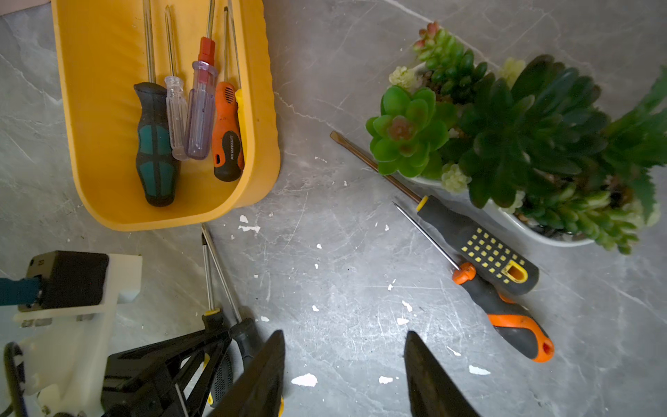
For a straight-on approach to the yellow plastic storage box at 100,108, shift the end effector twenty-two centimetres left and seven centimetres up.
The camera sees the yellow plastic storage box at 100,108 at a depth of twenty-one centimetres.
